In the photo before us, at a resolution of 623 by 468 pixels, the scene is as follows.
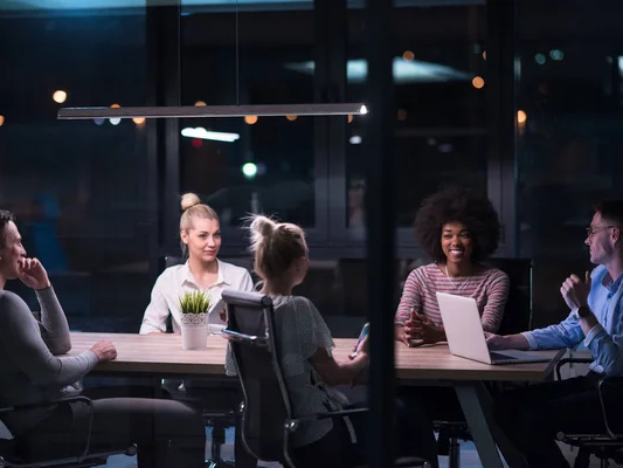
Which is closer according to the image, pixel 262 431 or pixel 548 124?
pixel 262 431

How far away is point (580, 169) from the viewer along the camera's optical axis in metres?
6.31

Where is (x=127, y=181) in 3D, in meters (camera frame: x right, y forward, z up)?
(-1.22, 6.84, 0.35)

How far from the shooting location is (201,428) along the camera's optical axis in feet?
13.9

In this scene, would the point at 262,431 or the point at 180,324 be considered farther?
the point at 180,324

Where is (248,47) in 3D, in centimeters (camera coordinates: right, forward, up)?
(-41, 667, 121)

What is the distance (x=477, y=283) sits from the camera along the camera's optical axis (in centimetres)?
450

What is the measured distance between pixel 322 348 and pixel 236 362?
32 centimetres

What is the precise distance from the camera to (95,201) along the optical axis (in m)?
6.94

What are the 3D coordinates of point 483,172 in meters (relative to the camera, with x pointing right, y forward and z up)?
(1.07, 6.38, 0.38)

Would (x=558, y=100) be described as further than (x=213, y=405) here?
Yes

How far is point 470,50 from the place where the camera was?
642cm

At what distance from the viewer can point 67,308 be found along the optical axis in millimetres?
6265

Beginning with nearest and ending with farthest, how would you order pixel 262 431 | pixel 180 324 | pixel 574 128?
pixel 262 431, pixel 180 324, pixel 574 128

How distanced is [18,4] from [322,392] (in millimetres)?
4525

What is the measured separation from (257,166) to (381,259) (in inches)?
190

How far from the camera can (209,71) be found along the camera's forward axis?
6646mm

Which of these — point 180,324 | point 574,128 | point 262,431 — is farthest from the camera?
point 574,128

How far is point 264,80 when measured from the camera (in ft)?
21.6

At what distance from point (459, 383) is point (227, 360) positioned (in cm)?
83

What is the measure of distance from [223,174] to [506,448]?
326 cm

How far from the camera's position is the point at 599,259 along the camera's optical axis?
4093 millimetres

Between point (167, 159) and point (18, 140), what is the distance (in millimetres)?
973
